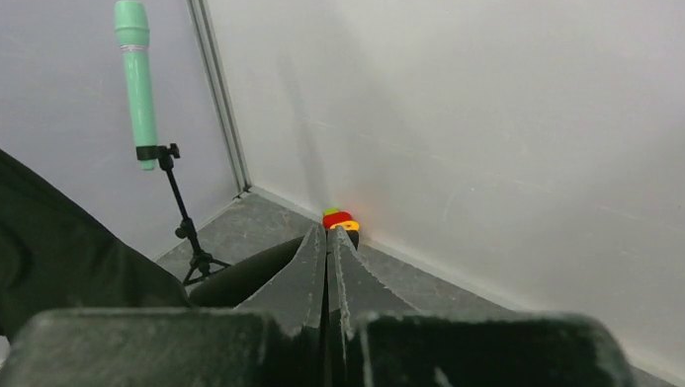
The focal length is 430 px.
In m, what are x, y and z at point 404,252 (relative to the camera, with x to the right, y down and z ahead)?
(0.124, 0.118, 0.863)

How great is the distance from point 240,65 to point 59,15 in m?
0.335

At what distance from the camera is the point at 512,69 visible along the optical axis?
565 millimetres

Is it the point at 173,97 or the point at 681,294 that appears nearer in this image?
the point at 681,294

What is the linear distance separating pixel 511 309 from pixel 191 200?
73.6cm

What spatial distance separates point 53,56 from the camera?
70.0 cm

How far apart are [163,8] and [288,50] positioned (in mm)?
270

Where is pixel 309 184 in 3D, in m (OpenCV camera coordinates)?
(-0.074, -0.021, 0.965)

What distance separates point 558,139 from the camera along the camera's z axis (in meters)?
0.572

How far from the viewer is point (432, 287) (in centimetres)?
78.9

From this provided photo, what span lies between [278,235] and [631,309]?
0.645 metres

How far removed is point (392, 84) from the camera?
0.692 m

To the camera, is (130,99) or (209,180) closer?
(130,99)

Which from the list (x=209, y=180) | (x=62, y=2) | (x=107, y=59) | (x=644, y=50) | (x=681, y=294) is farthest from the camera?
(x=209, y=180)

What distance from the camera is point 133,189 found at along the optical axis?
0.894 metres

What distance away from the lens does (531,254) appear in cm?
68.8

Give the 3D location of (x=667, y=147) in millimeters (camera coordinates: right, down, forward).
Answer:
(376, -53, 499)

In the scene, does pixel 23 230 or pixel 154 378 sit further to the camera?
pixel 23 230

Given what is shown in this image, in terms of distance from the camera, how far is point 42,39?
2.230 feet

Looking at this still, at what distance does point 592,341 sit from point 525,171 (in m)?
0.641

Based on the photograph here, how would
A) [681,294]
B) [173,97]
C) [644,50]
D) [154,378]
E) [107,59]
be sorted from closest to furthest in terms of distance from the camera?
[154,378] → [644,50] → [681,294] → [107,59] → [173,97]

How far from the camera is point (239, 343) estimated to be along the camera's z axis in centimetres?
3.3

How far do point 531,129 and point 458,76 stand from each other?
126 mm
